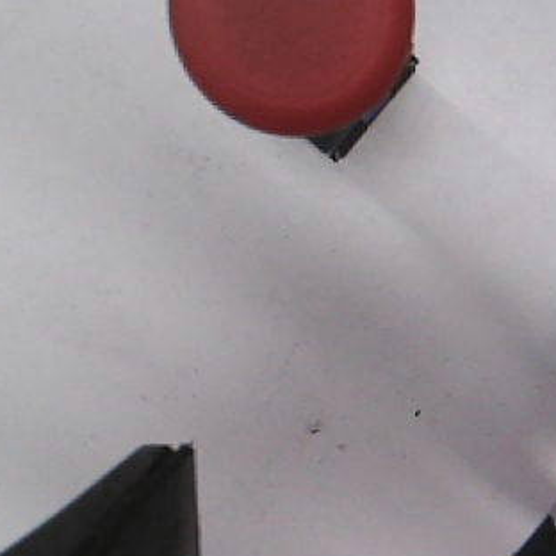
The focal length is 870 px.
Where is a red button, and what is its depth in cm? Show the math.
Position in the image: (289, 2)
Opposite edges: (171, 24), (412, 24)
Size in the image = 412 − 171 = 241 px
True size ≈ 3.7 cm
Distance = focal length × true size ÷ size in the image = 870 × 3.7 ÷ 241 = 13.4 cm
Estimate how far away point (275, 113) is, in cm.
13.6
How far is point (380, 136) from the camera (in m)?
0.212
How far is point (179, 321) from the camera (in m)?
0.216
